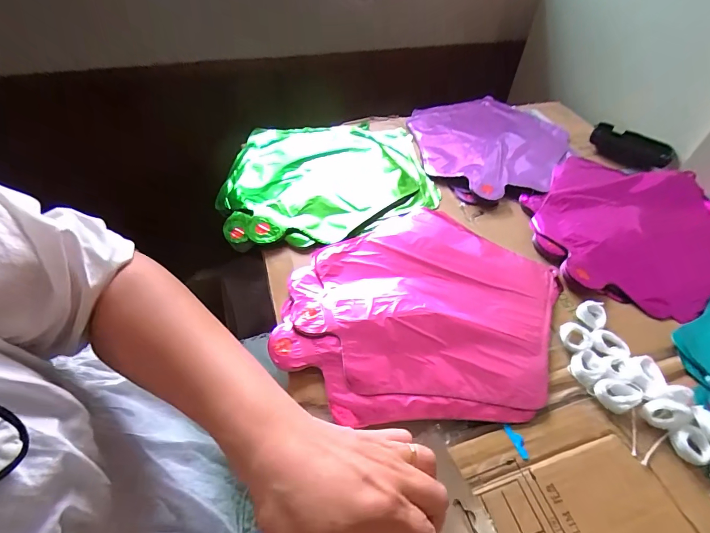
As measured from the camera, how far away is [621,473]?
0.275 metres

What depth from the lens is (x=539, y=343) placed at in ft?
1.087

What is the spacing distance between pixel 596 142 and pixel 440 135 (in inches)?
9.95

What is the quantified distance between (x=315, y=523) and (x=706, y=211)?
1.978 ft

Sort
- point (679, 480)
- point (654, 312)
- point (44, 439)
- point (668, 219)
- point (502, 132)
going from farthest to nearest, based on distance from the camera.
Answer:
point (502, 132), point (668, 219), point (654, 312), point (679, 480), point (44, 439)

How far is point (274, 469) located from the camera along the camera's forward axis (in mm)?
203

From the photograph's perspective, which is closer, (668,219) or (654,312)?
(654,312)

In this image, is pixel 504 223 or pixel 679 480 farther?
pixel 504 223

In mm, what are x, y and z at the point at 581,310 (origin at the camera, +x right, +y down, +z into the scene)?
(225, 44, 365)

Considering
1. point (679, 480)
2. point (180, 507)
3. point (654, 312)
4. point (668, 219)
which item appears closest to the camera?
point (679, 480)

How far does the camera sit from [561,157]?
1.848 feet

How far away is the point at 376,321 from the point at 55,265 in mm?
240

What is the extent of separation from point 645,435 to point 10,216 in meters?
0.472

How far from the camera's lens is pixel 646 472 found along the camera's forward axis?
0.275 m

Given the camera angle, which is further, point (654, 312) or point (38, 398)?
point (654, 312)

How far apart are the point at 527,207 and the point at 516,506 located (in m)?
0.334

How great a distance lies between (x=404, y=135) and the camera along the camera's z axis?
0.568 meters

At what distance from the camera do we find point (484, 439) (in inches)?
11.37

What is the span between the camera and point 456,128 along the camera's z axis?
1.946 ft

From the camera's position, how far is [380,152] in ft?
1.748

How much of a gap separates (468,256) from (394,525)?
0.273m

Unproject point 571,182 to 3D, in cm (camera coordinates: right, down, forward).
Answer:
(28.8, -11.1, 48.9)

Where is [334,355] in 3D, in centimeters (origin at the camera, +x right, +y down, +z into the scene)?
(-1.7, 7.7, 31.9)
